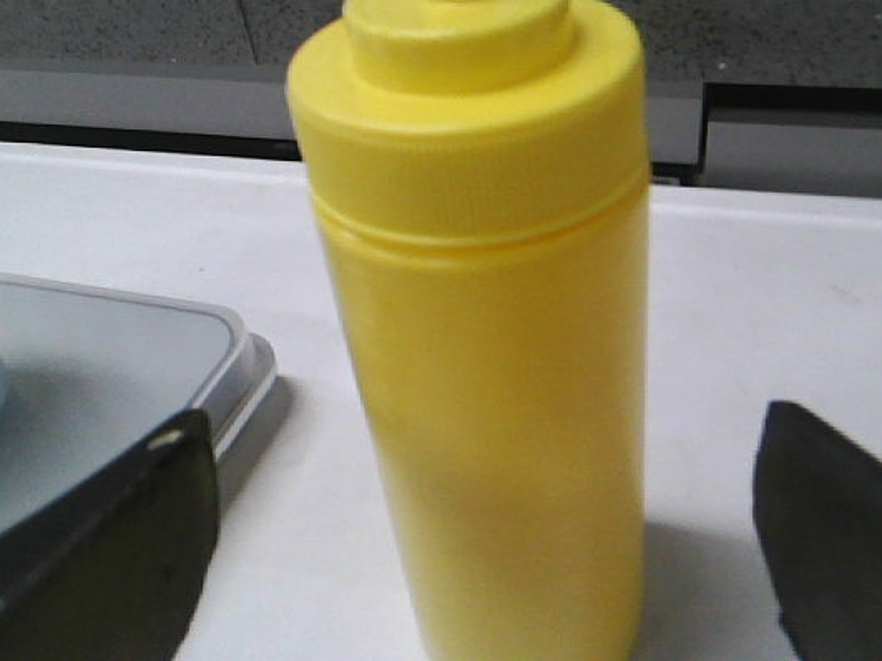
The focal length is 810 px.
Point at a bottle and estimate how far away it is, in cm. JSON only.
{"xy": [467, 108], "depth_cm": 11.7}
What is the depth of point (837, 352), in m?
0.29
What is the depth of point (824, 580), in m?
0.10
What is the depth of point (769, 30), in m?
0.33
